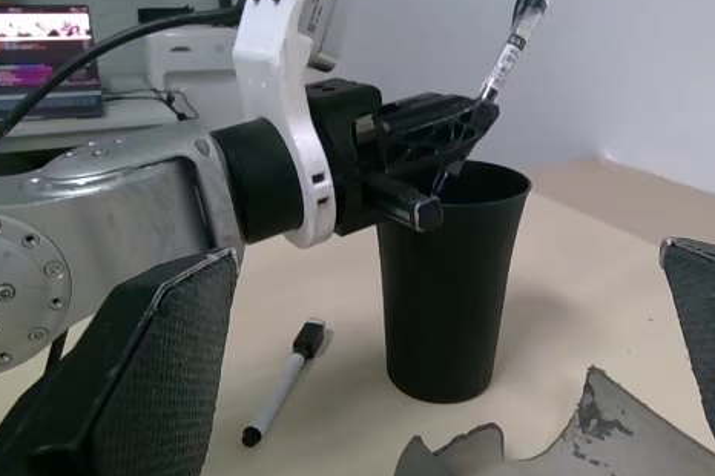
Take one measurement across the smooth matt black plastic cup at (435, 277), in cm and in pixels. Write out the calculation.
Real span ≈ 6.5 cm
Edges: (380, 266), (504, 291)
Span in pixels = sqrt((504 - 380)^2 + (291 - 266)^2) = 126 px
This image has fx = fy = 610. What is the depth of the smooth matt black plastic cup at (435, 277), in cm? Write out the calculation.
Distance = focal length * real span / span in pixels = 610 * 6.5 / 126 = 31.5 cm
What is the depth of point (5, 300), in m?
0.18
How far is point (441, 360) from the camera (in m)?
0.31
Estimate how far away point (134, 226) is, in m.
0.20
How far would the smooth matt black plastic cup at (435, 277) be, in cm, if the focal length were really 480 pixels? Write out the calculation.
Distance = focal length * real span / span in pixels = 480 * 6.5 / 126 = 24.8 cm
